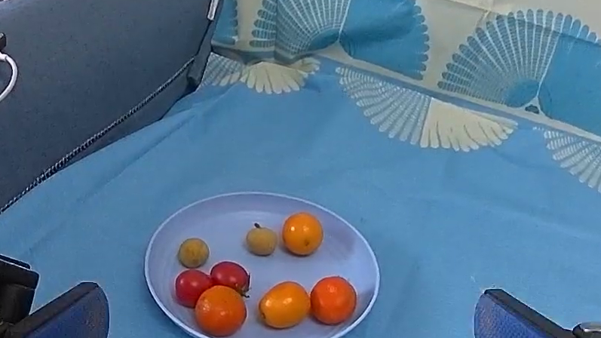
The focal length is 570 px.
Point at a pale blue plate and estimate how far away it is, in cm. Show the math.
Pixel: (221, 219)
Edges: (144, 259), (377, 290)
Span in the image = √((377 - 144)² + (290 - 259)²) = 235 px
True span ≈ 19.4 cm
Depth = focal length · true span / span in the image = 570 · 19.4 / 235 = 47.1 cm
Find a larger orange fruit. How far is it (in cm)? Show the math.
Pixel: (221, 314)
Edges: (194, 311), (246, 311)
Span in the image = 246 - 194 = 52 px
True span ≈ 3.8 cm
Depth = focal length · true span / span in the image = 570 · 3.8 / 52 = 41.7 cm
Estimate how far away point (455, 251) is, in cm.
52.5
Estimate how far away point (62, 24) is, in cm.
56.0
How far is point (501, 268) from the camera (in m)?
0.504
